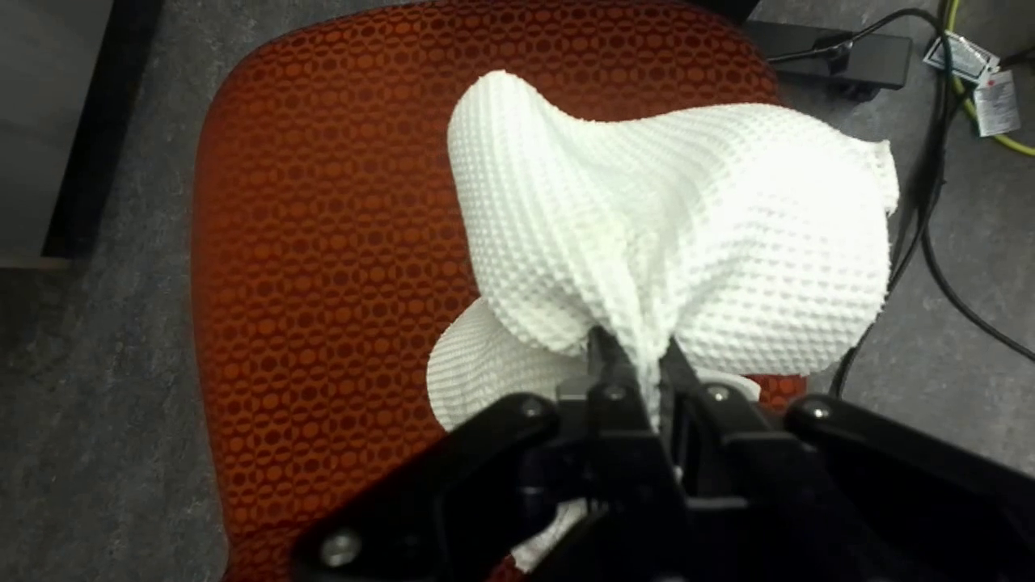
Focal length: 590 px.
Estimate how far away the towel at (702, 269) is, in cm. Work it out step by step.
Actual size ≈ 11.6 cm
Edge pixels: (469, 250), (887, 285)
Apparent size = sqrt((887 - 469)^2 + (285 - 250)^2) = 419 px
Depth = focal length * actual size / apparent size = 590 * 11.6 / 419 = 16.3 cm
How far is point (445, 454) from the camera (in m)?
0.106
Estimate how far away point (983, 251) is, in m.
0.912
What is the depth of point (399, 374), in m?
0.473
